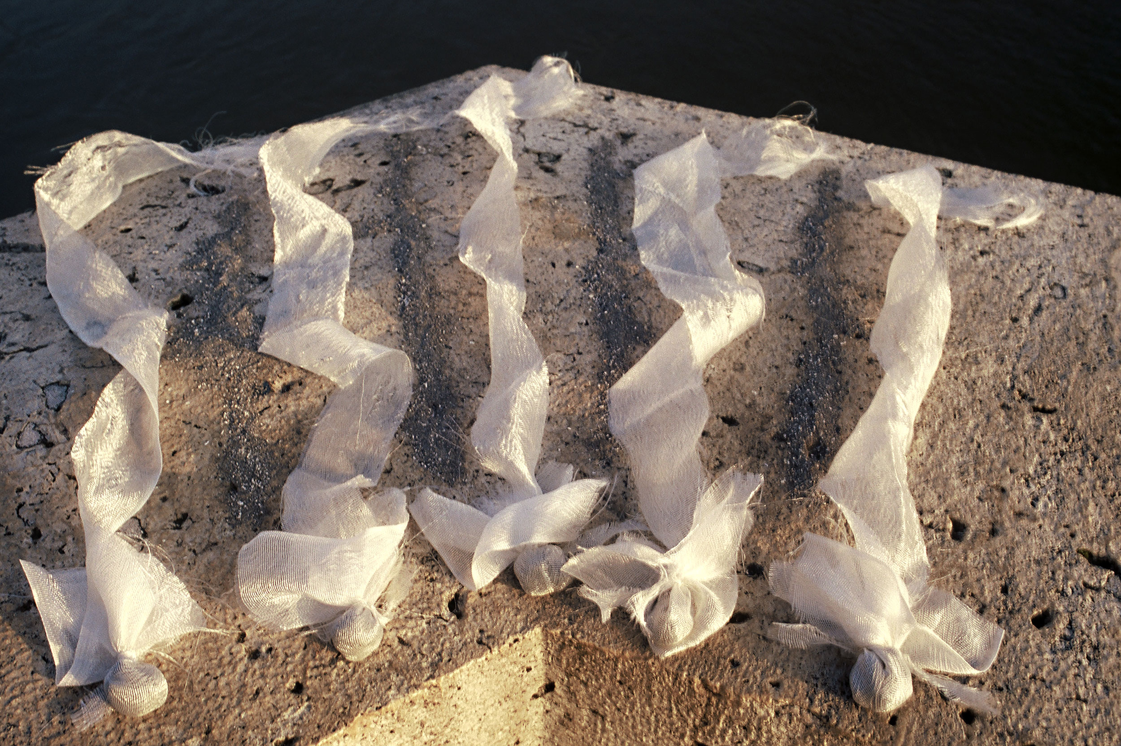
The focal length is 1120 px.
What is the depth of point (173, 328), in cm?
77.7
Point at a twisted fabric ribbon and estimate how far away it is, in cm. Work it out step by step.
Location: (111, 436)
Edges: (111, 131), (115, 709)
Span in the image = √((115 − 111)² + (709 − 131)²) = 578 px
Actual span ≈ 36.0 cm
Distance from the camera = focal length × actual span ÷ span in the image = 1120 × 36.0 ÷ 578 = 69.8 cm
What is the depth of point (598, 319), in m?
0.796
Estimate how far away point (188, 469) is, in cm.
71.4
